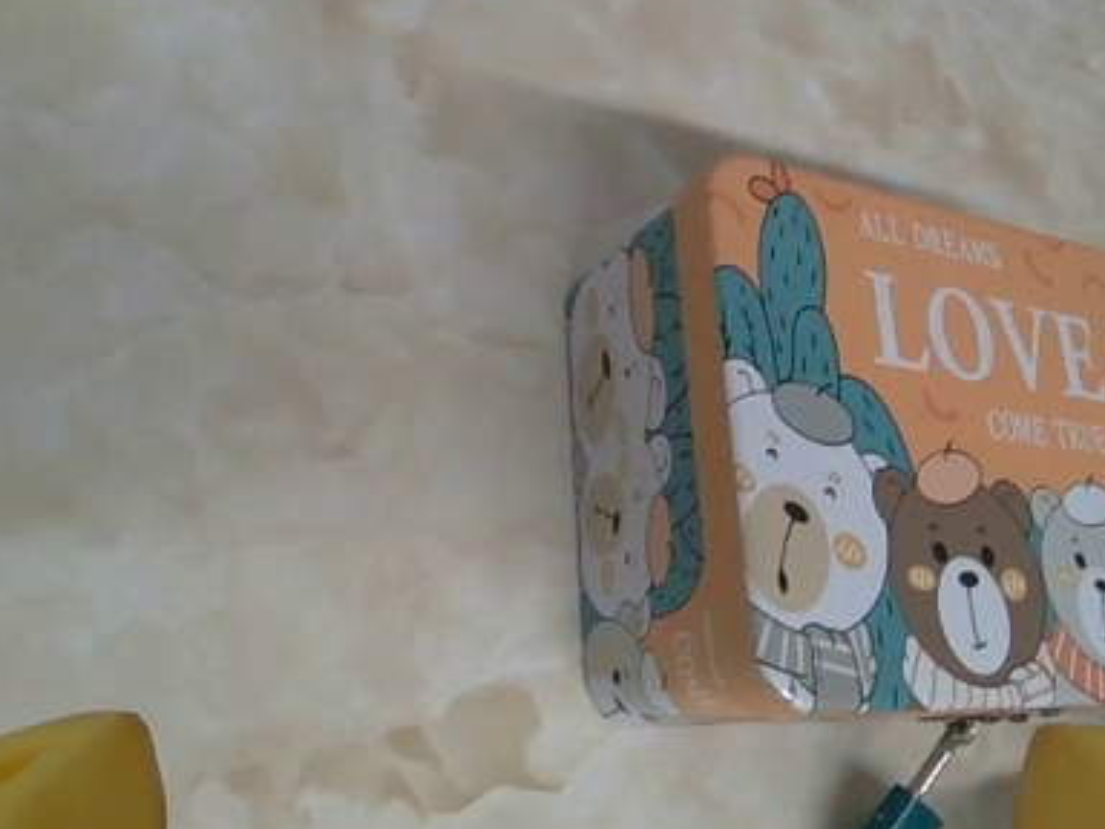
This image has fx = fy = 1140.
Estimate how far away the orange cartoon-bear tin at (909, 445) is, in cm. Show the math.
True size: about 12.8 cm
Endpoints: (897, 197), (922, 712)
Size in the image = sqrt((922 - 897)^2 + (712 - 197)^2) = 516 px
Depth = focal length * true size / size in the image = 1140 * 12.8 / 516 = 28.3 cm
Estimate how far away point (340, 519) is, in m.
0.269
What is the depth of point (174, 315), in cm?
26.5
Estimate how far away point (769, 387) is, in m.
0.250
